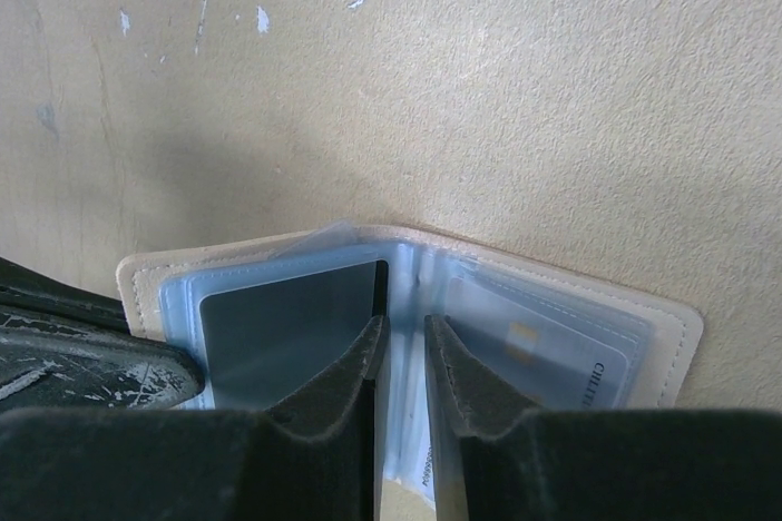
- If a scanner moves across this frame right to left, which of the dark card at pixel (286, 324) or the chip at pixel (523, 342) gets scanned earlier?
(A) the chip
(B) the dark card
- A
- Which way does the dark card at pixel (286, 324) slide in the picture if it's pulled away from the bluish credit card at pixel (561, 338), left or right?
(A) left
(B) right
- A
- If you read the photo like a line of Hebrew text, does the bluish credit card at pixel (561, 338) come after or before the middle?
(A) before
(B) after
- A
